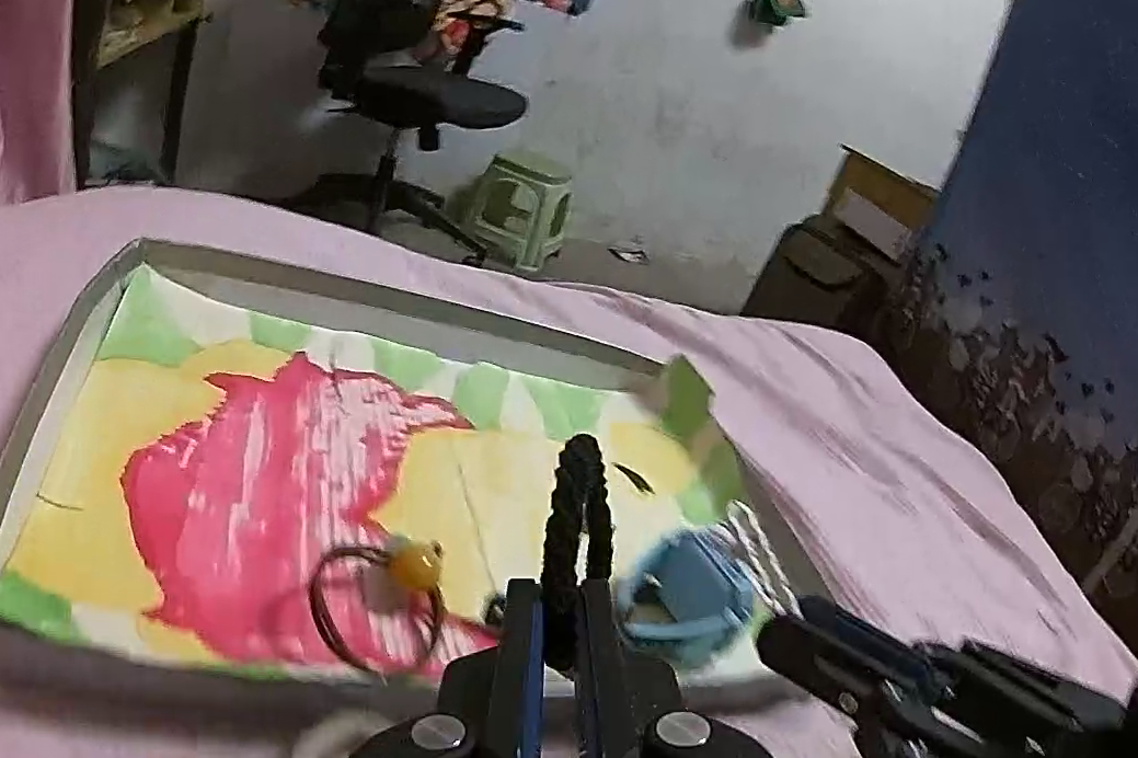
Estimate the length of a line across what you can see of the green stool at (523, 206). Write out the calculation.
Physical size ~ 33.0 cm
Edge pixels: (491, 249), (555, 165)
Apparent size = sqrt((555 - 491)**2 + (249 - 165)**2) = 106 px
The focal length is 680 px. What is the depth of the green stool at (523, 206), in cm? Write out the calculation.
Depth = focal length * physical size / apparent size = 680 * 33.0 / 106 = 211.7 cm
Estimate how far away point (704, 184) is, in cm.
240.8
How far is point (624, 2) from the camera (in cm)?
188.1
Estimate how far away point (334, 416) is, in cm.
30.9
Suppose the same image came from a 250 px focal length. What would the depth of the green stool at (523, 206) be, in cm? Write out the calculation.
Depth = focal length * physical size / apparent size = 250 * 33.0 / 106 = 77.8 cm
